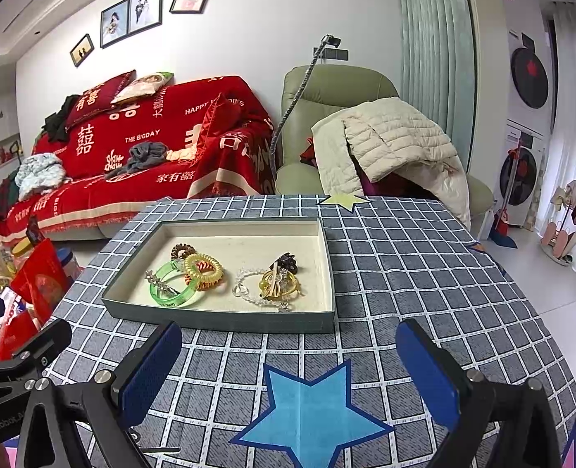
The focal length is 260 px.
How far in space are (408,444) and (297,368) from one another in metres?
0.132

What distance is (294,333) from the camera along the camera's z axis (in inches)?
10.21

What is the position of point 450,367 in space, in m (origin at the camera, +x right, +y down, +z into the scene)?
(0.054, 0.043, 0.063)

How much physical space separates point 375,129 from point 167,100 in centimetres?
147.2

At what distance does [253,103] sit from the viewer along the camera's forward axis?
153.1 centimetres

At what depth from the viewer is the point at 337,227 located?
0.458 m

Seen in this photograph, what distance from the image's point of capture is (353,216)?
19.55 inches

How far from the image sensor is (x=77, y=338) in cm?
22.8

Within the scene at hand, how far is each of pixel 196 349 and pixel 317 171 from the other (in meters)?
0.788

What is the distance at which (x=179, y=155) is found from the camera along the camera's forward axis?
1.410 metres

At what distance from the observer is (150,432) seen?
0.491ft

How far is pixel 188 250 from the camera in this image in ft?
1.267

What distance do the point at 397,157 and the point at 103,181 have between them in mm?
1511

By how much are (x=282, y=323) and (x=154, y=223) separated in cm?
39.5

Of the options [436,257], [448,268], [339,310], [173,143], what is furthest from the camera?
[173,143]

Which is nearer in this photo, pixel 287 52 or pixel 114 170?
pixel 114 170

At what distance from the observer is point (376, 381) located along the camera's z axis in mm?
201

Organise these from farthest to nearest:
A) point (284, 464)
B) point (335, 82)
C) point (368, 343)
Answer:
point (335, 82) → point (368, 343) → point (284, 464)

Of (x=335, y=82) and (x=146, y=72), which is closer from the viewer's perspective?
(x=335, y=82)

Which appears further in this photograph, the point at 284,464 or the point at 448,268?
the point at 448,268

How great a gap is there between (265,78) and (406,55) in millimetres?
1057

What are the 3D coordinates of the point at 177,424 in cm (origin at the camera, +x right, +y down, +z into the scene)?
(-9.9, 16.7, 16.3)

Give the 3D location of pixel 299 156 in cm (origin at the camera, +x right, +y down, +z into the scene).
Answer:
(5.4, -36.7, 116.9)
